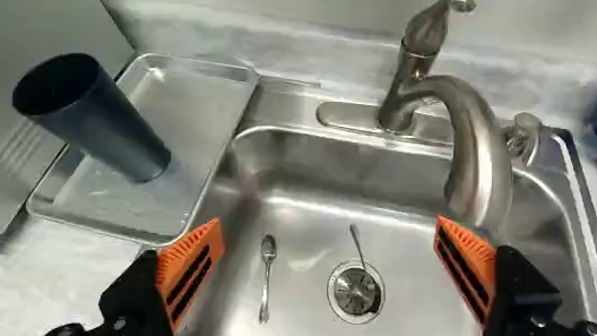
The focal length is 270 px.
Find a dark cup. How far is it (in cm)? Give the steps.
Pixel: (95, 118)
Edges: (78, 147), (117, 86)
Apparent size = sqrt((117 - 78)^2 + (147 - 86)^2) = 72 px
Real size ≈ 8.1 cm
Depth = focal length * real size / apparent size = 270 * 8.1 / 72 = 30.4 cm
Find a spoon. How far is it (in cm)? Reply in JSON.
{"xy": [266, 275], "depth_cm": 53.4}
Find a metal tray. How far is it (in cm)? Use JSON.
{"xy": [197, 83], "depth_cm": 49.9}
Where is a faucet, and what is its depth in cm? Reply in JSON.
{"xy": [479, 145], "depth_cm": 20.7}
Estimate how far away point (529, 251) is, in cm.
44.7
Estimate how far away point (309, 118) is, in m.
0.47
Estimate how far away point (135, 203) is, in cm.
38.2
